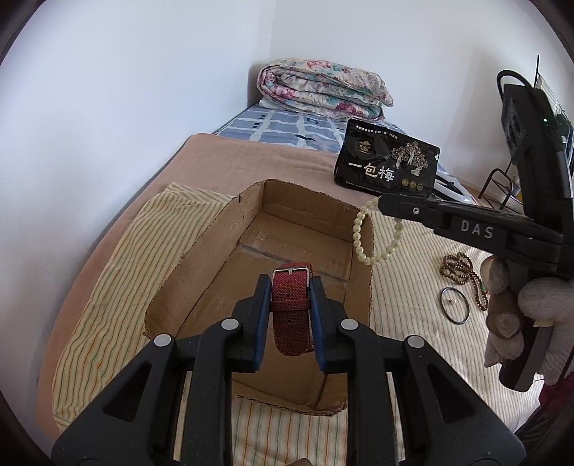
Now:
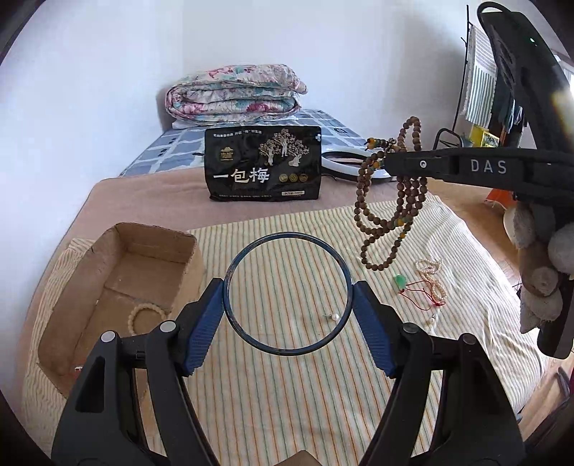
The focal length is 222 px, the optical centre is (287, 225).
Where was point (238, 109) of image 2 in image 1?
[327, 104]
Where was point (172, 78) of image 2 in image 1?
[263, 57]
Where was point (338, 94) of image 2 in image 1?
[412, 113]
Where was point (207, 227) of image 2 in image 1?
hidden
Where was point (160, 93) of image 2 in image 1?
[252, 68]
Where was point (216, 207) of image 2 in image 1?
[343, 191]
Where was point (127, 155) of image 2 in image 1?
[219, 117]
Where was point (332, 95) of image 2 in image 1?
[406, 113]
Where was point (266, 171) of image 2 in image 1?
[392, 172]
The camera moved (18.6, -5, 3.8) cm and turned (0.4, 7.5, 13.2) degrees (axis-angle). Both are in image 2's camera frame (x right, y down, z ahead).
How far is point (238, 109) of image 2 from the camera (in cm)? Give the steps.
In image 1: (327, 104)
Lens distortion: too large to triangulate
Depth ≈ 102.2 cm
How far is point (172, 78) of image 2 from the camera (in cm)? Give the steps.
In image 1: (263, 57)
Lens distortion: too large to triangulate
Depth ≈ 100.6 cm
